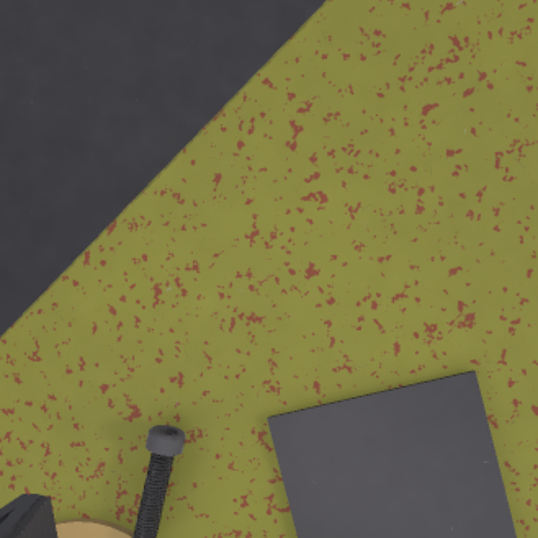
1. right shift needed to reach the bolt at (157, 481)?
no
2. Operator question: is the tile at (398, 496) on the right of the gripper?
yes
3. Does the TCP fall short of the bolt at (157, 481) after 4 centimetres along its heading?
yes
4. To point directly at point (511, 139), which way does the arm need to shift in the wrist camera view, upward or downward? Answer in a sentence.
Going by the hand-eye camera, the hand must shift toward point (511, 139) up.
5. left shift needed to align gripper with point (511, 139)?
no
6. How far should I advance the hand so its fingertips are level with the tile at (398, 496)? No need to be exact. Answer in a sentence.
The tile at (398, 496) lies ahead of the gripper tips, along the gripper axis, by 10 centimetres.
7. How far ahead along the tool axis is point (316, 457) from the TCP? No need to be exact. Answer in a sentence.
For the fingertips to be even with point (316, 457), the arm must advance 10 centimetres.
